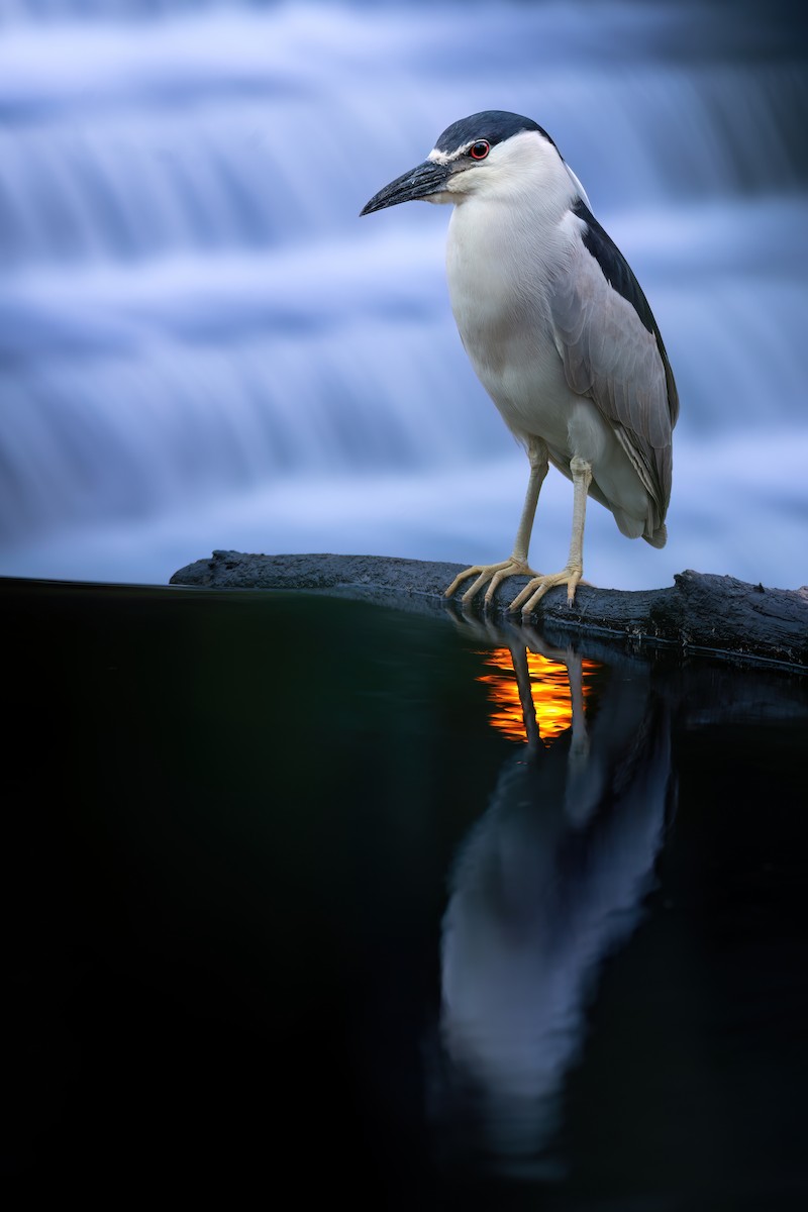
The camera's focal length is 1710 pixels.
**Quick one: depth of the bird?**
1.465 m

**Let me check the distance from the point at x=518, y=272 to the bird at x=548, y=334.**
0.061 m

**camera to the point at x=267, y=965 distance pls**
0.846 m

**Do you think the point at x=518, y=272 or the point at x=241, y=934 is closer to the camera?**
The point at x=241, y=934

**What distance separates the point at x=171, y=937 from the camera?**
0.862 m

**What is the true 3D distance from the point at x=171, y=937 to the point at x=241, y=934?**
0.035 m

